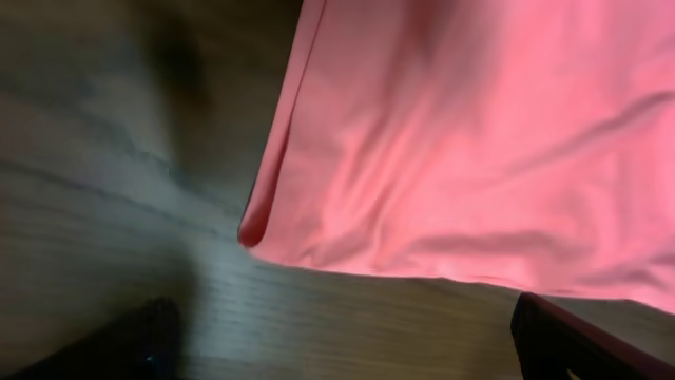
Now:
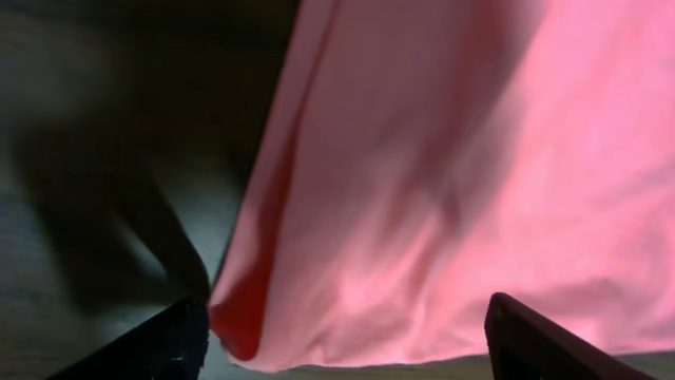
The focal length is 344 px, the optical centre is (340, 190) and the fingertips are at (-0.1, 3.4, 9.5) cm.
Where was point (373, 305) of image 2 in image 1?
[345, 232]
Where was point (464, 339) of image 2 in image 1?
[413, 261]
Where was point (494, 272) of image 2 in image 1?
[436, 216]
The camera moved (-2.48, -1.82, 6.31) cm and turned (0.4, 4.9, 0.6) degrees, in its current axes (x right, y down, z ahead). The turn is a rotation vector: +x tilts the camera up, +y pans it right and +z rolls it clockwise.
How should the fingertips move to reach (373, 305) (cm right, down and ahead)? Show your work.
Match in image 1: (345, 232)
Lens distortion: small
Corrected for the turn = (345, 232) rotated by (-0.4, -4.9, -0.6) degrees = (316, 235)
Disparity in y = 235 − 305 = -70 px
Pixels from centre = 235 − 190 = 45 px
Depth = (focal length × move down − pixels from centre × move ahead) / disparity = (344 × (-1.82) − 45 × 6.31) / (-70) = (-626.08 − 283.95) / (-70) = -910.03 / (-70) = 13.0 cm
Right of the camera = (x − centre x) × depth / focal length = (373 − 340) × 13.0 / 344 = 1.2 cm
Down from the camera = (y − centre y) × depth / focal length = (305 − 190) × 13.0 / 344 = 4.3 cm
From the fingertips = (right, down, depth) − fingertips = (1.2, 4.3, 13.0) − (-0.1, 3.4, 9.5) = (1.3, 0.9, 3.5) cm
Would the fingertips close on that exact spot? no
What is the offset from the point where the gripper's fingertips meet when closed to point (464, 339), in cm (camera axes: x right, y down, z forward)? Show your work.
Match in image 1: (413, 261)
Lens distortion: small
Corrected for the turn = (413, 261) rotated by (-0.4, -4.9, -0.6) degrees = (384, 262)
Disparity in x = 384 − 464 = -80 px
Pixels from centre = 384 − 340 = 44 px
Depth = (focal length × move right − pixels from centre × move ahead) / disparity = (344 × (-2.48) − 44 × 6.31) / (-80) = (-853.12 − 277.64) / (-80) = -1130.76 / (-80) = 14.1 cm
Right of the camera = (x − centre x) × depth / focal length = (464 − 340) × 14.1 / 344 = 5.1 cm
Down from the camera = (y − centre y) × depth / focal length = (339 − 190) × 14.1 / 344 = 6.1 cm
From the fingertips = (right, down, depth) − fingertips = (5.1, 6.1, 14.1) − (-0.1, 3.4, 9.5) = (5.2, 2.7, 4.6) cm
Would the fingertips close on that exact spot? no
